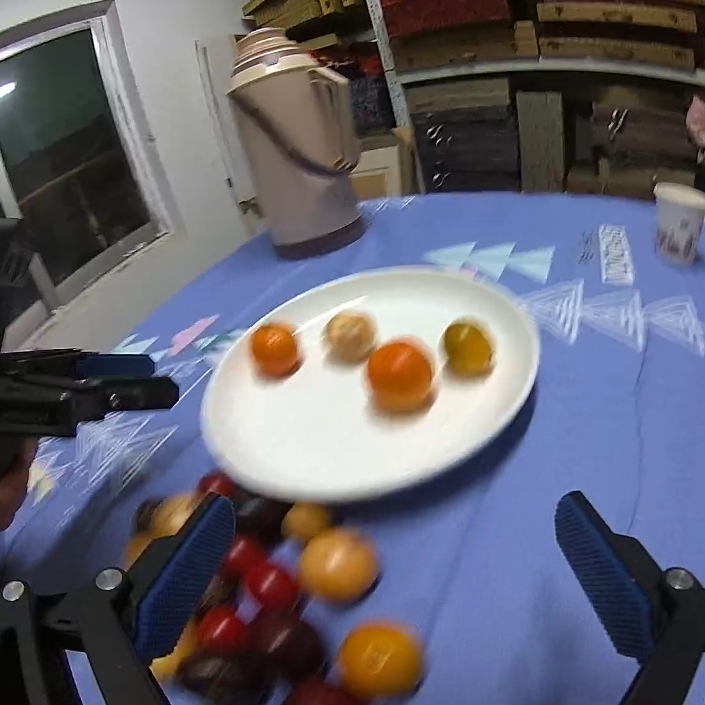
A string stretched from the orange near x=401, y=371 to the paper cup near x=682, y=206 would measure 37.5 centimetres.
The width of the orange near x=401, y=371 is 4.3 centimetres.
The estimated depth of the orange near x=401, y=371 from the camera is 24.9 centimetres.
